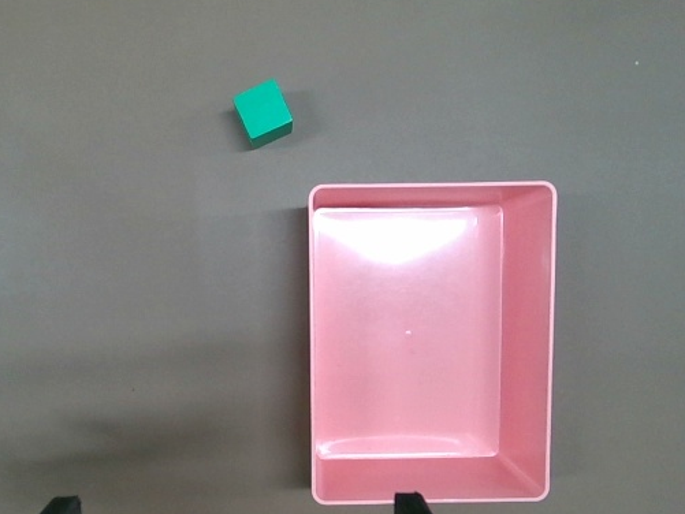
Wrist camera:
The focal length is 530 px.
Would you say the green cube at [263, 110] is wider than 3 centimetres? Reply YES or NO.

YES

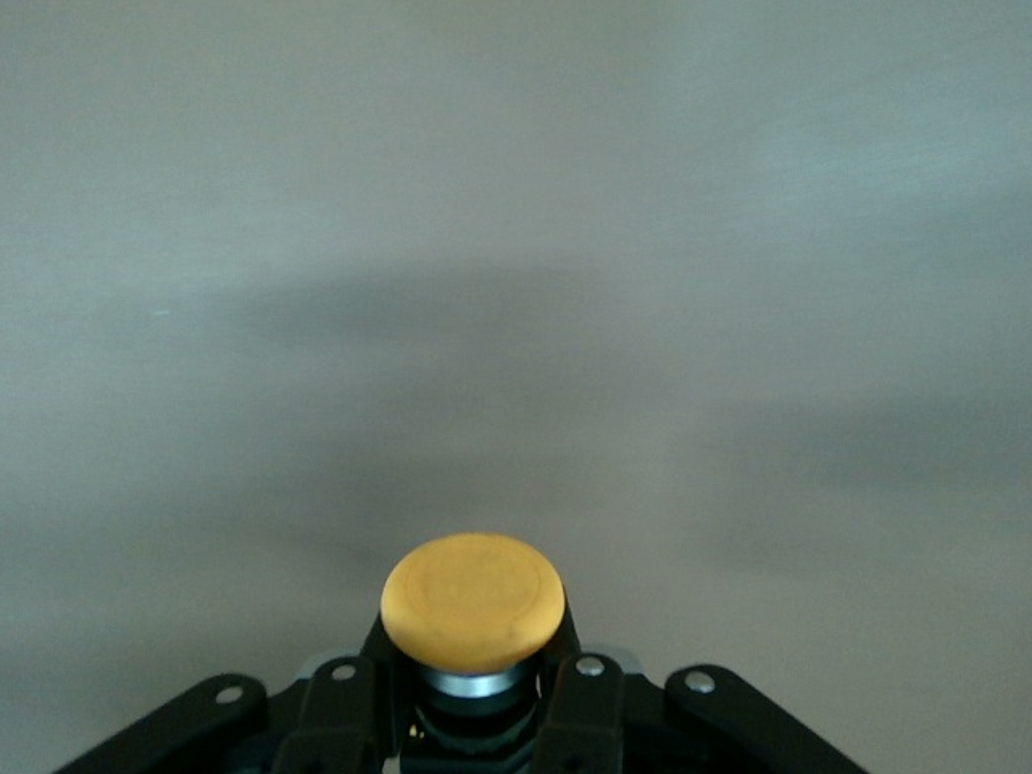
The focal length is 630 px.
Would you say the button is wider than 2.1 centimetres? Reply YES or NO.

YES

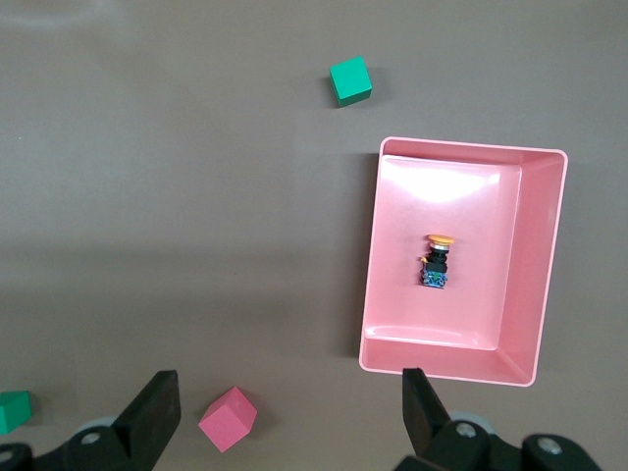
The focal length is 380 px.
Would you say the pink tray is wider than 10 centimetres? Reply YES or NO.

YES

